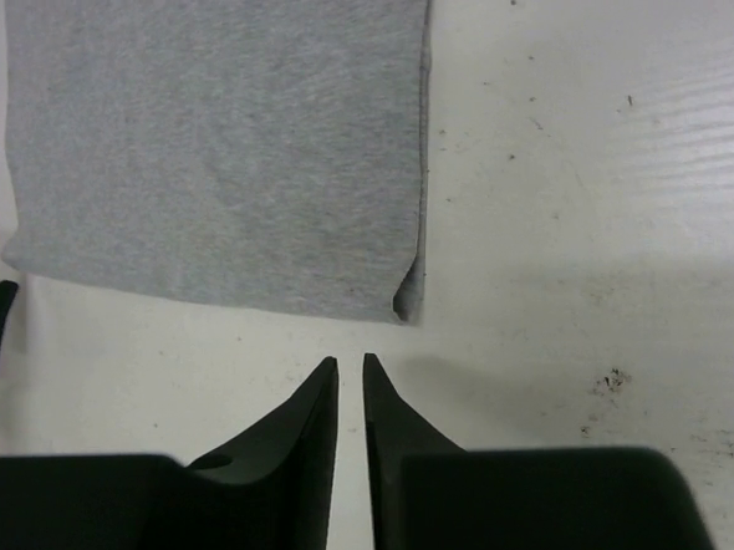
Q: Would the gripper have to move left or right to meet the fabric @ (219, 152)?
A: left
Q: 7cm forward along the gripper axis — would that still leave it short of the fabric @ (219, 152)? (yes/no)
A: yes
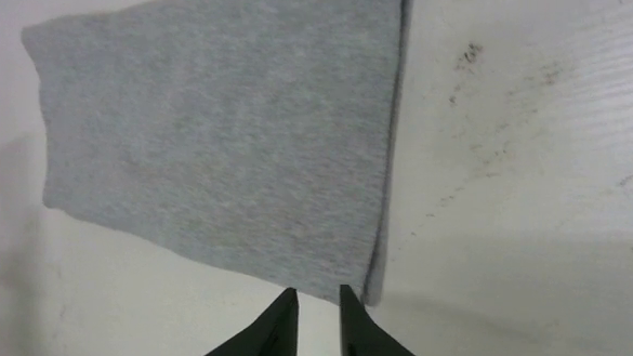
Q: Would the gripper have to move left or right to meet the fabric @ (218, 117)?
A: left
Q: 7cm forward along the gripper axis — would that still leave it short of the fabric @ (218, 117)? (yes/no)
A: yes
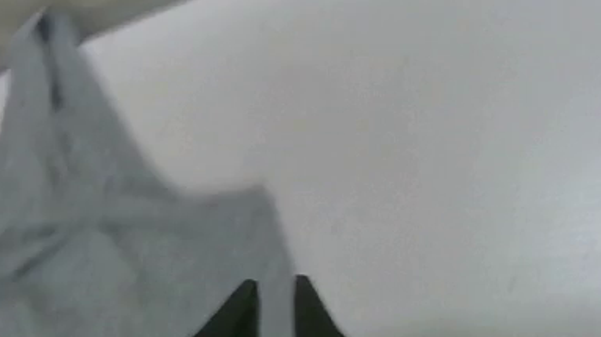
Q: Would the gripper have to move left or right to meet the fabric @ (71, 268)?
A: left
Q: 10cm forward along the gripper axis — would that still leave it short of the fabric @ (71, 268)? (yes/no)
A: yes
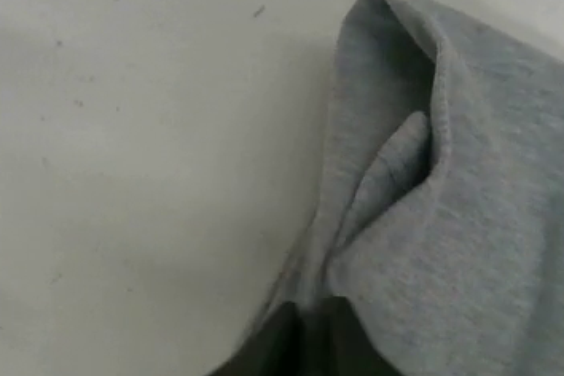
Q: Would the gripper have to move left or right to meet the fabric @ (547, 247)?
A: right
Q: 7cm forward along the gripper axis — would that still leave it short of the fabric @ (547, 247)? (yes/no)
A: no
